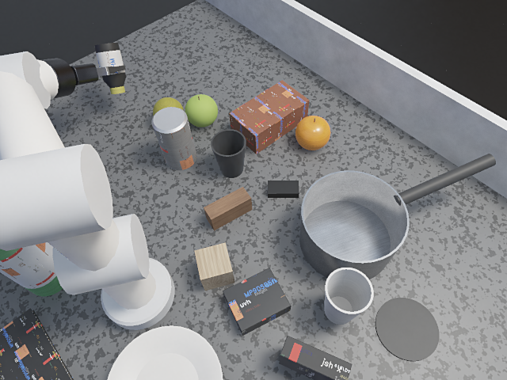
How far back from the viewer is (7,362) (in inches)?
23.42

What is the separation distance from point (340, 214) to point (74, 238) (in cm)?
47.5

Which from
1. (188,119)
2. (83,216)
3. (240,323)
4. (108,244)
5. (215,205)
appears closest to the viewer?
(83,216)

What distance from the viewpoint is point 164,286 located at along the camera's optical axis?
24.71 inches

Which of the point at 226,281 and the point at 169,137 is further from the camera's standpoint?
the point at 169,137

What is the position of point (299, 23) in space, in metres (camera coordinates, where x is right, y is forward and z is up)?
(0.105, 0.889, 0.383)

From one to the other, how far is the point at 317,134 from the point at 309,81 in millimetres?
227

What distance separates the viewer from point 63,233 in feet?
1.18

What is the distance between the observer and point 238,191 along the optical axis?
2.342ft

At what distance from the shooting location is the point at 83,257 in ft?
1.42

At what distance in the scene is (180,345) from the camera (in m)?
0.60

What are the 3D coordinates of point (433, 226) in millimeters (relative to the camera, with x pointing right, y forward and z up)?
(330, 708, -66)

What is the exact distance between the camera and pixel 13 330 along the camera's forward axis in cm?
62.1

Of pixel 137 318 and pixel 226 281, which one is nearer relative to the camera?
pixel 137 318

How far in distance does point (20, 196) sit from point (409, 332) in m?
0.56

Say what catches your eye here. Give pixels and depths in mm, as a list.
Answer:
- cup (229, 146): 775 mm

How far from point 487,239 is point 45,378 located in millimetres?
763

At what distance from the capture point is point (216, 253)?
63.6 cm
